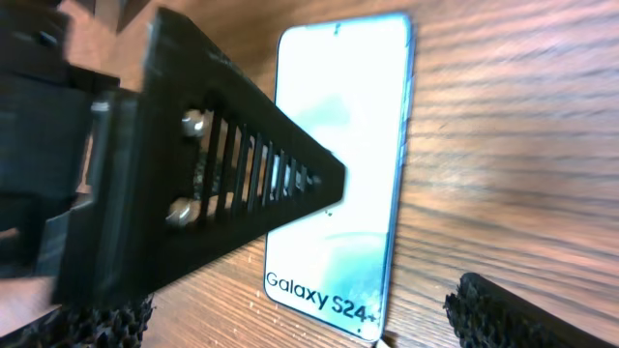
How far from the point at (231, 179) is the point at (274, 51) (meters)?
0.125

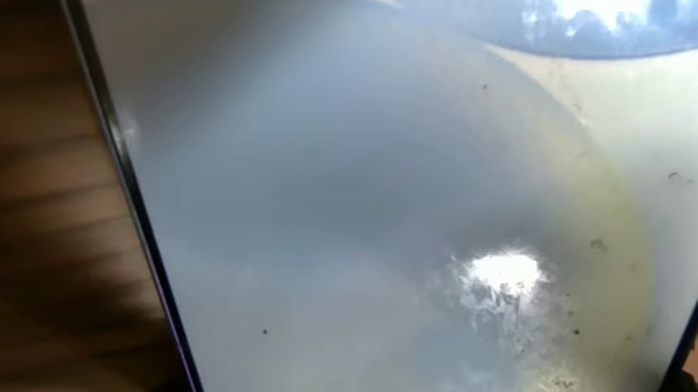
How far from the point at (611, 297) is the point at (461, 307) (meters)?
0.022

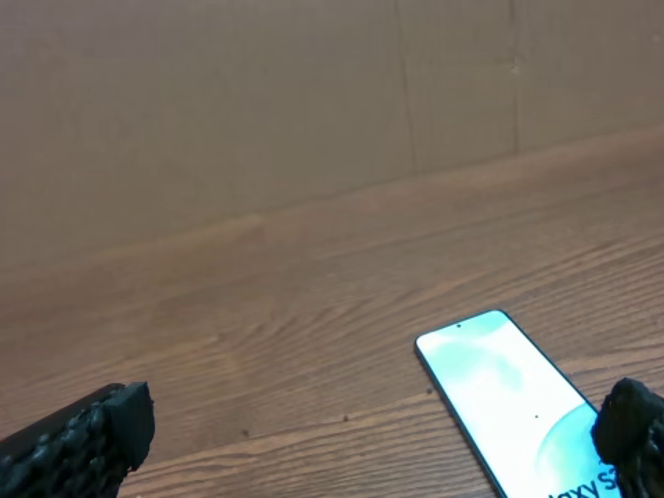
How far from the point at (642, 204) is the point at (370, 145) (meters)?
0.319

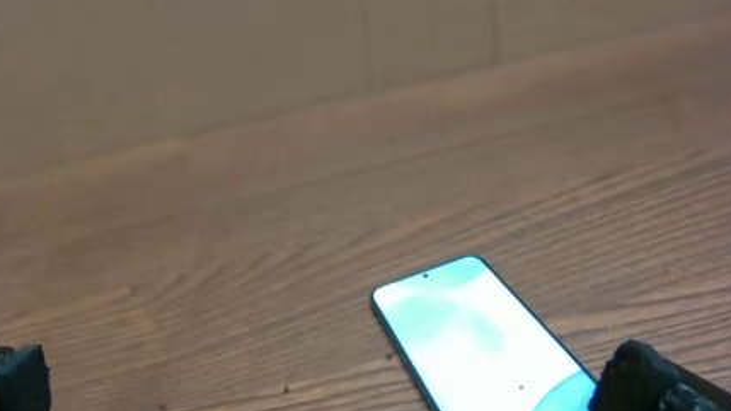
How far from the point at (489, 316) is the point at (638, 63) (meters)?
0.395

